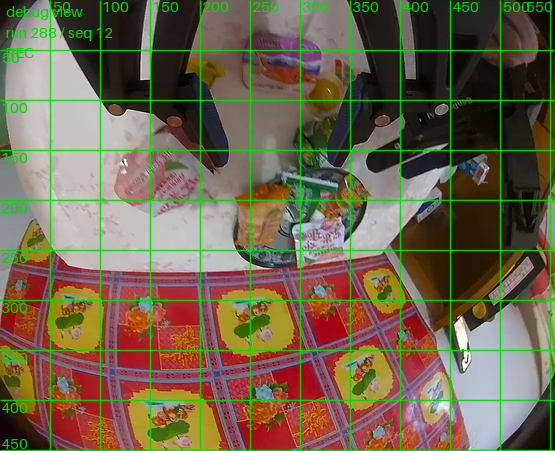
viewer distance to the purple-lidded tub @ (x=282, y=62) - 12.3 centimeters
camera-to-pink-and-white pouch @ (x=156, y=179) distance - 14.2 centimeters
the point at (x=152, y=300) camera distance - 26.0 centimeters
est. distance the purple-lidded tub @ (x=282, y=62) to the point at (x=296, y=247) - 20.5 centimeters
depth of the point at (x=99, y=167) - 14.1 centimeters
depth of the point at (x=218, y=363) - 22.9 centimeters
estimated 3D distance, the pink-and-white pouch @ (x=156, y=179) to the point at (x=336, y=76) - 17.0 centimeters
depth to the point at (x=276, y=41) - 11.0 centimeters
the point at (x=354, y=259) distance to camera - 45.0 centimeters
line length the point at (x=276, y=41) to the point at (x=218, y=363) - 34.6 centimeters
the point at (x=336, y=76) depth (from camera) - 14.8 centimeters
